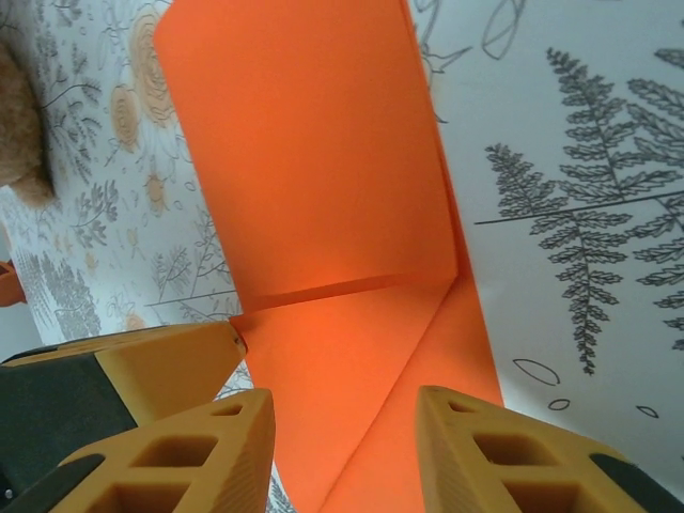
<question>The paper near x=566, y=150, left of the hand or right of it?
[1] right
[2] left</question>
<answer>1</answer>
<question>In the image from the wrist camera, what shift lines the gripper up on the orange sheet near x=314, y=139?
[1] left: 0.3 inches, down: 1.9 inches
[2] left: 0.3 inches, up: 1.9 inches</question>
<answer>2</answer>
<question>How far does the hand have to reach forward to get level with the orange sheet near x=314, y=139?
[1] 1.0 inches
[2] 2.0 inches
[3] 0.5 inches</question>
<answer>2</answer>
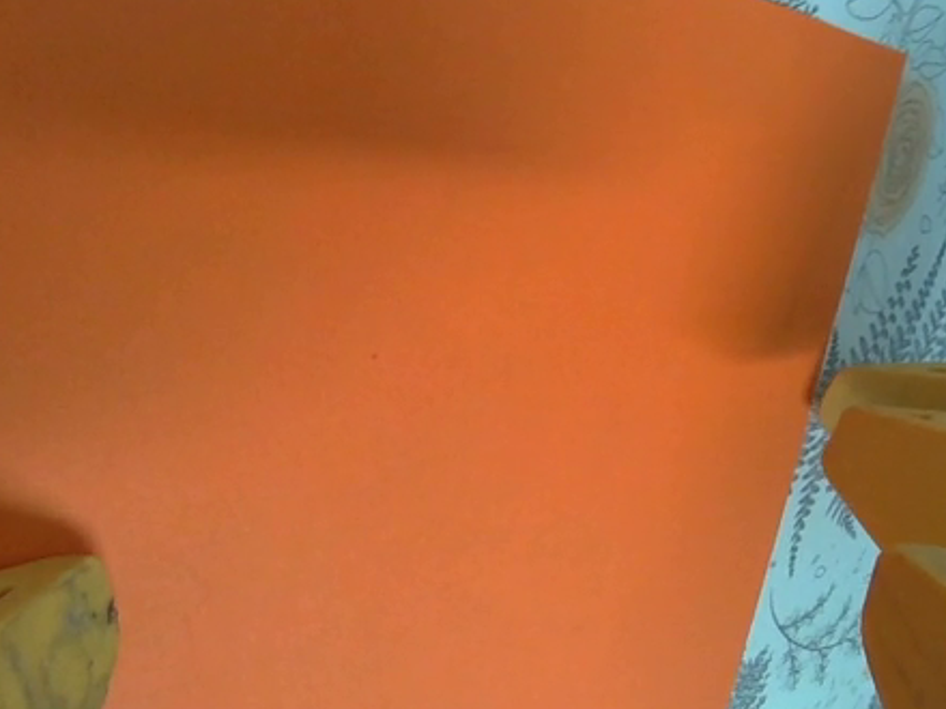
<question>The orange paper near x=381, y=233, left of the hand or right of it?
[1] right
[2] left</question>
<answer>2</answer>
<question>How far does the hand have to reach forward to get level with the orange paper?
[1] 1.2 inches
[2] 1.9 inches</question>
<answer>1</answer>
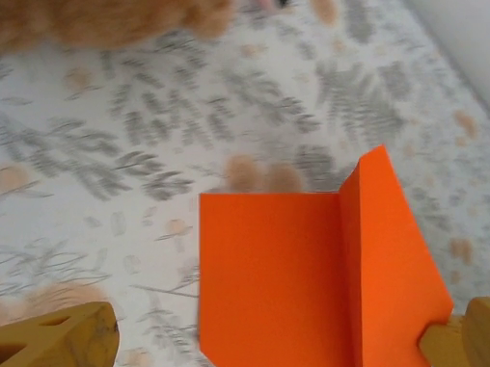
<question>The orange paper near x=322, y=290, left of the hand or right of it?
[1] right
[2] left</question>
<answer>1</answer>
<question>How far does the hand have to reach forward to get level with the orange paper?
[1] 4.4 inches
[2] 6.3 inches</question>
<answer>1</answer>
